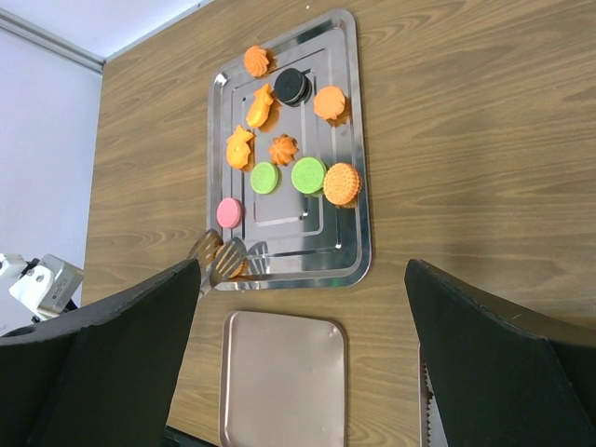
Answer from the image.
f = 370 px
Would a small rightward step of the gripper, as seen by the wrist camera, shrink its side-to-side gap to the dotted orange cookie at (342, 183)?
yes
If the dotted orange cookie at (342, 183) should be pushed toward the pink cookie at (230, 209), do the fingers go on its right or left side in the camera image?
right
